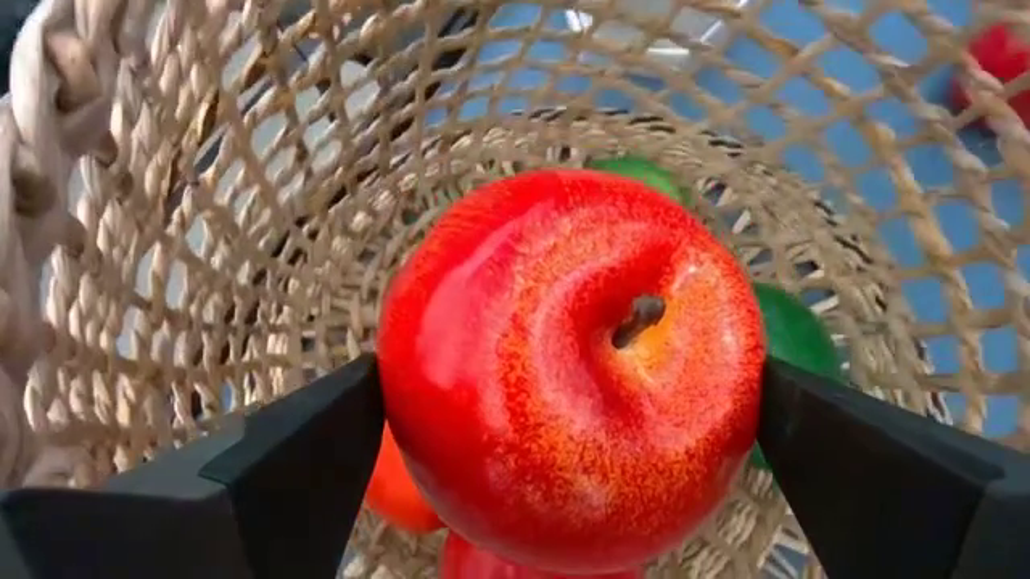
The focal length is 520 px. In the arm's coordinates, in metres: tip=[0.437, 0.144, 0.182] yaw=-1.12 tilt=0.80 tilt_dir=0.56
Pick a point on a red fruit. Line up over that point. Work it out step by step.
Red fruit: pixel (573, 436)
Going straight down, the gripper lands at: (567, 385)
Gap right in the picture: about 0.001 m
Gap up in the picture: about -0.014 m
Picture right, in the arm's axes = (cos(yaw), sin(yaw)) = (cos(-1.12), sin(-1.12)) = (0.436, -0.900)
Picture up, in the arm's axes = (-sin(yaw), cos(yaw)) = (0.900, 0.436)
Move = gap right * picture right + gap up * picture up = 0.001 * (0.436, -0.900) + (-0.014) * (0.900, 0.436) = (-0.012, -0.007) m
Target = tip + move = (0.437, 0.144) + (-0.012, -0.007) = (0.425, 0.137) m
Length of the move = sqrt((-0.012)^2 + (-0.007)^2) = 0.014 m
Lined up already (within 0.02 m)? 0.014 < 0.02, so yes
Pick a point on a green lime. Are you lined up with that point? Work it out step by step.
Green lime: pixel (799, 343)
Going straight down, the gripper lands at: (567, 385)
Gap right in the picture: about 0.090 m
Gap up in the picture: about 0.041 m
Picture right, in the arm's axes = (cos(yaw), sin(yaw)) = (cos(-1.12), sin(-1.12)) = (0.436, -0.900)
Picture up, in the arm's axes = (-sin(yaw), cos(yaw)) = (0.900, 0.436)
Move = gap right * picture right + gap up * picture up = 0.090 * (0.436, -0.900) + 0.041 * (0.900, 0.436) = (0.076, -0.063) m
Target = tip + move = (0.437, 0.144) + (0.076, -0.063) = (0.513, 0.081) m
Length of the move = sqrt(0.076^2 + (-0.063)^2) = 0.099 m
Lined up (within 0.02 m)? 0.099 >= 0.02, so no
